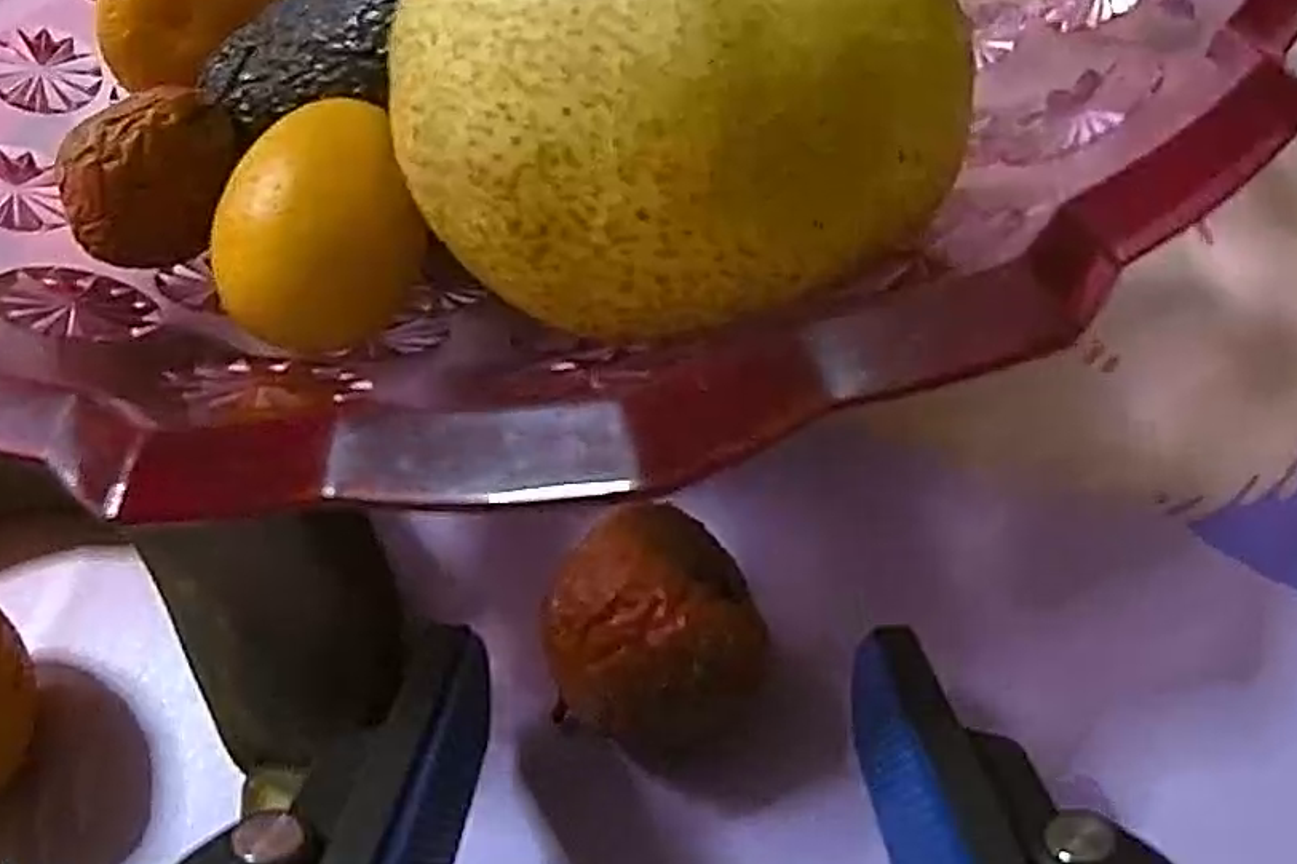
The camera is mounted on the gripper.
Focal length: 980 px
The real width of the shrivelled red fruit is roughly 2.9 centimeters.
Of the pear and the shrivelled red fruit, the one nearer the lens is the pear.
